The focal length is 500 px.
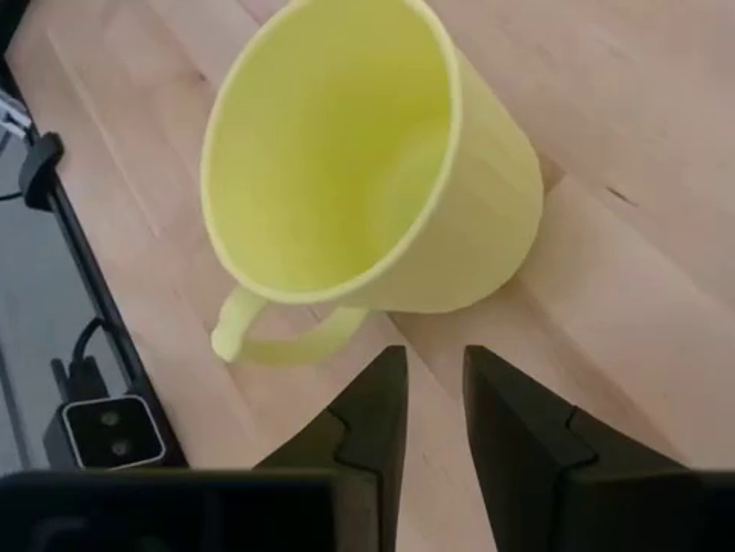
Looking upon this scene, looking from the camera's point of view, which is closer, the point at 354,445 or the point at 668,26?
the point at 354,445

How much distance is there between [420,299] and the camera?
0.144 meters

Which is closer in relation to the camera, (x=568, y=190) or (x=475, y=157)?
(x=475, y=157)

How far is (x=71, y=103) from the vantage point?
403 millimetres

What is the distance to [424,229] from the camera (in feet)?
0.360

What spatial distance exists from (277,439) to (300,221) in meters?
0.121

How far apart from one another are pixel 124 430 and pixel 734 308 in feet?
0.904

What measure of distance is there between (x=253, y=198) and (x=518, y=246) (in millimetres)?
87

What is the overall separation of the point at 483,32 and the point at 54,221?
349mm

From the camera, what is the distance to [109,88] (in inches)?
14.66

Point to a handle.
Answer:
[268, 333]

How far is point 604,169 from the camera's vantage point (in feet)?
0.560

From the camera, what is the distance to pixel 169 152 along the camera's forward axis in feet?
1.048

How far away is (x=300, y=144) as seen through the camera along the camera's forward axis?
166 mm

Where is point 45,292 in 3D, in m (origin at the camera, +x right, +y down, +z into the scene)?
(-0.243, 0.012, 0.386)

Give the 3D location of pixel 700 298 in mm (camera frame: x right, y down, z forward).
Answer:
(105, 7, 149)

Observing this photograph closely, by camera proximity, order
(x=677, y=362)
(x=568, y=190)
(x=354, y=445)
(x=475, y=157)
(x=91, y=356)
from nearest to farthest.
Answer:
(x=354, y=445), (x=475, y=157), (x=677, y=362), (x=568, y=190), (x=91, y=356)

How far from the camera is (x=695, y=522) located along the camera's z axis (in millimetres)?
38
